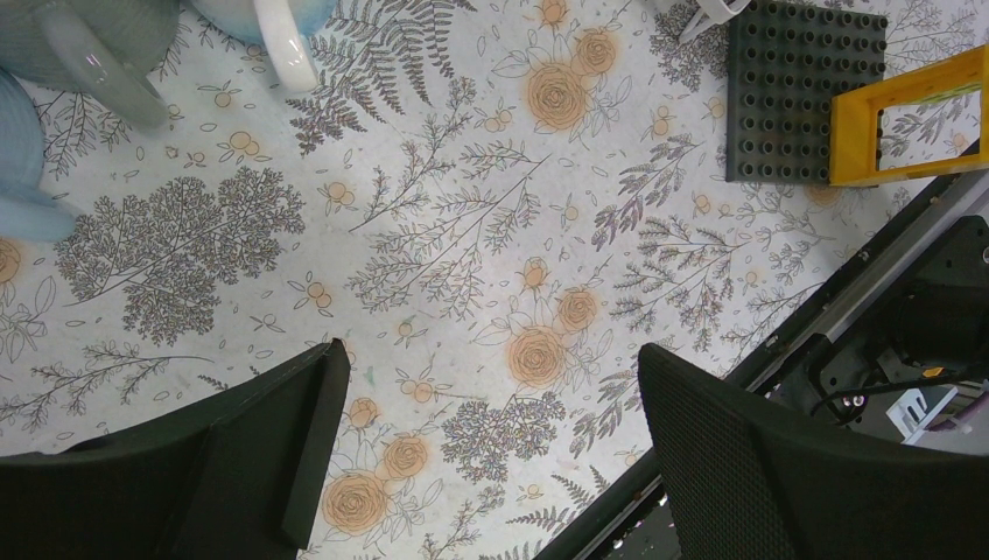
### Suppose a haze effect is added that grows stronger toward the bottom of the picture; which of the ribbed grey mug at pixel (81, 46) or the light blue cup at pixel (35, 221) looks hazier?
the light blue cup

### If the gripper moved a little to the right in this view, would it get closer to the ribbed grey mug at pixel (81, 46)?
no

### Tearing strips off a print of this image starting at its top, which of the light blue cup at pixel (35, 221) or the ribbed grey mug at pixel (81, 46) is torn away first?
the ribbed grey mug

